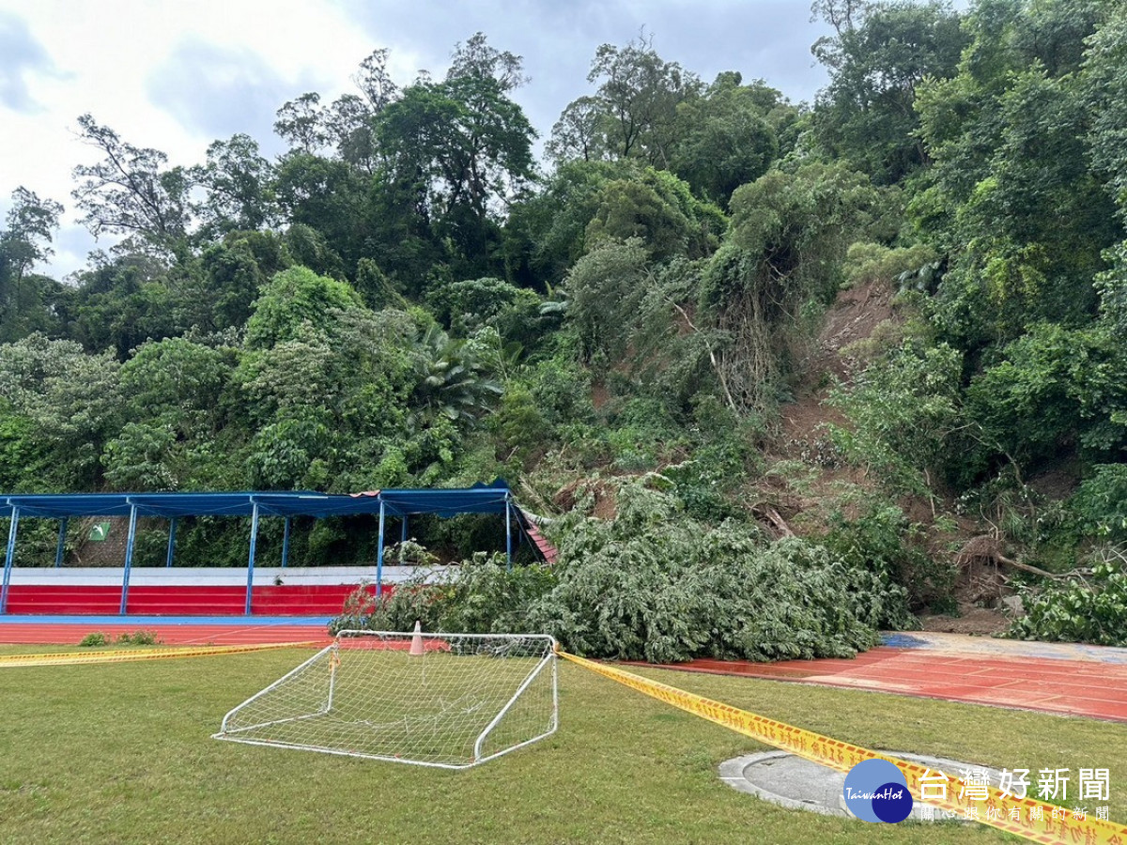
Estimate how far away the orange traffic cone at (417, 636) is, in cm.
722.3
